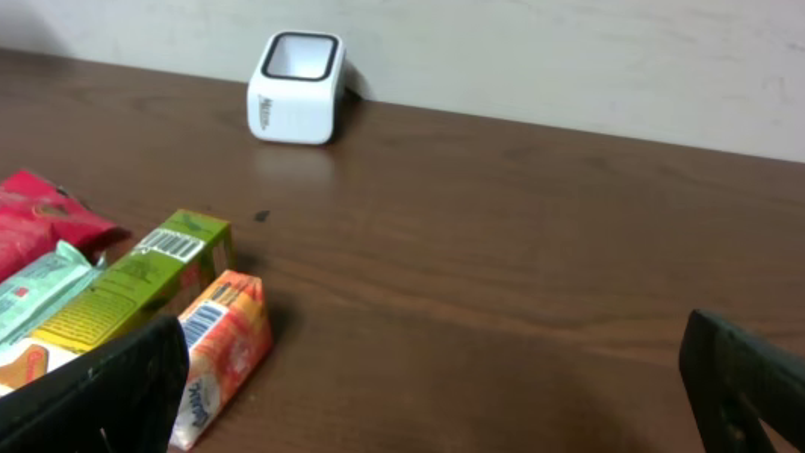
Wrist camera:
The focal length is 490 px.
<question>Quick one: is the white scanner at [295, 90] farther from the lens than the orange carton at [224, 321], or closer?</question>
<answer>Farther</answer>
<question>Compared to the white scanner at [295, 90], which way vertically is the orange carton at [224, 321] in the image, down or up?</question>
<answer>Down</answer>
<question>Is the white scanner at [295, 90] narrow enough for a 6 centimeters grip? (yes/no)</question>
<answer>No</answer>
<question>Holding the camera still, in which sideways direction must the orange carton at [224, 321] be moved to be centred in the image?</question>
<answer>Right</answer>
